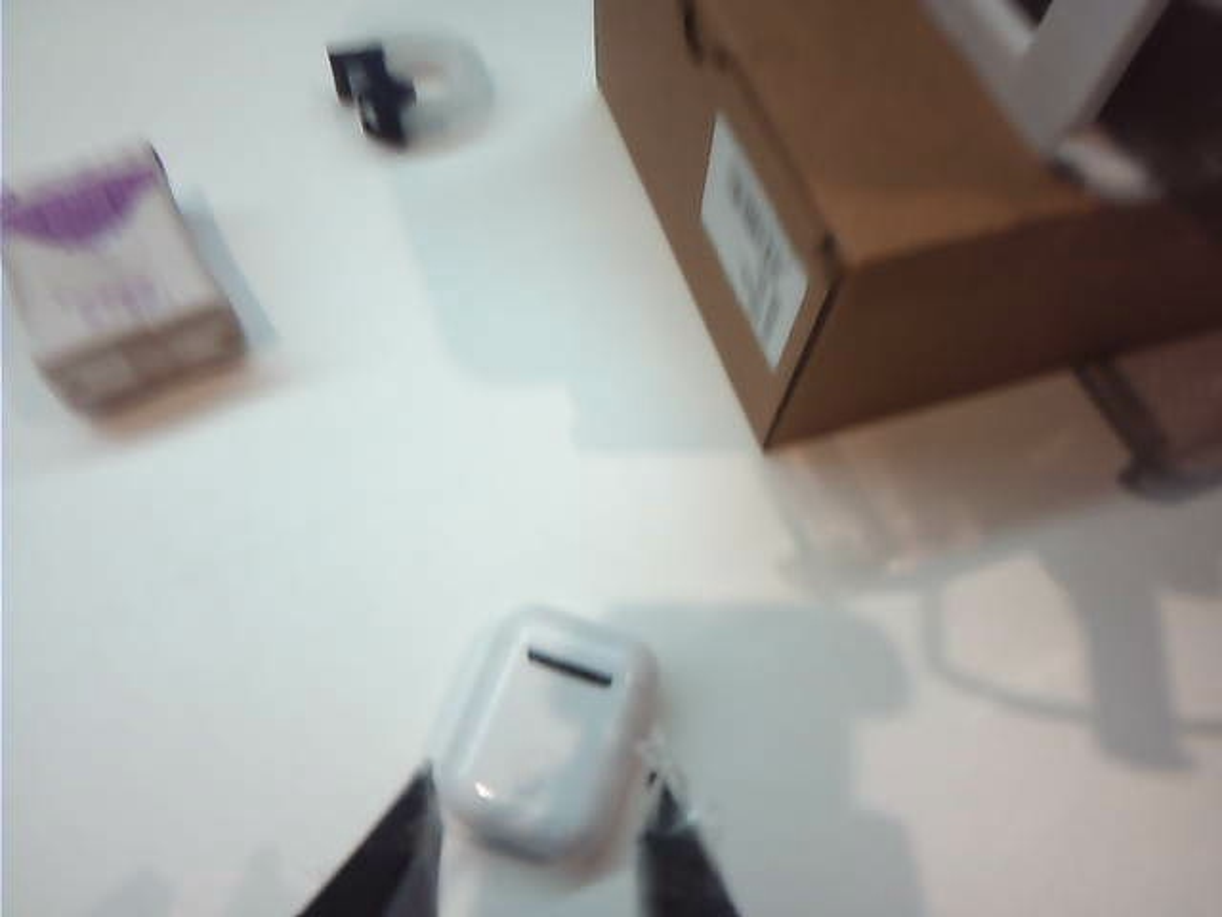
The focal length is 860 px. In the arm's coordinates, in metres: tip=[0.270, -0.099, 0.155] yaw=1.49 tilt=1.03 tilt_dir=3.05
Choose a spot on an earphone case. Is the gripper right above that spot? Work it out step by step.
Earphone case: at (545, 751)
Spot straight below the gripper: (570, 895)
Gap right in the picture ≈ -0.007 m
Gap up in the picture ≈ 0.030 m
Picture right, in the arm's axes = (cos(yaw), sin(yaw)) = (cos(1.49), sin(1.49)) = (0.081, 0.997)
Picture up, in the arm's axes = (-sin(yaw), cos(yaw)) = (-0.997, 0.081)
Move = gap right × picture right + gap up × picture up = -0.007 × (0.081, 0.997) + 0.030 × (-0.997, 0.081) = (-0.030, -0.005) m
Target = tip + move = (0.270, -0.099) + (-0.030, -0.005) = (0.240, -0.104) m
Length of the move = √((-0.030)² + (-0.005)²) = 0.030 m
Lined up (within 0.02 m)? 0.030 ≥ 0.02, so no
